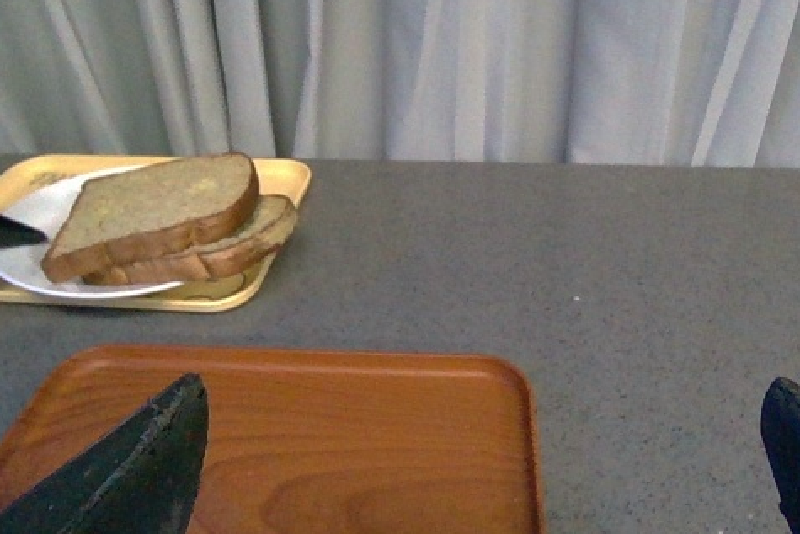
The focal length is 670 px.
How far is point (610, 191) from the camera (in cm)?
63.8
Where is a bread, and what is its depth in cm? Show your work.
Location: (154, 211)
Edges: (56, 236), (258, 182)
Size in the image = sqrt((258 - 56)^2 + (236 - 182)^2) = 209 px
Real size ≈ 14.8 cm
Depth = focal length * real size / size in the image = 670 * 14.8 / 209 = 47.4 cm
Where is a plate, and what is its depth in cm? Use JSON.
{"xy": [42, 211], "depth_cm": 57.0}
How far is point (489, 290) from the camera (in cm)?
51.3
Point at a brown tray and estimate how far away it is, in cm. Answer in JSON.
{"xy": [368, 507], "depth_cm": 35.4}
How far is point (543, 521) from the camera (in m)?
0.340
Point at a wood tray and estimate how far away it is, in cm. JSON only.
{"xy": [285, 177], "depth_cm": 66.0}
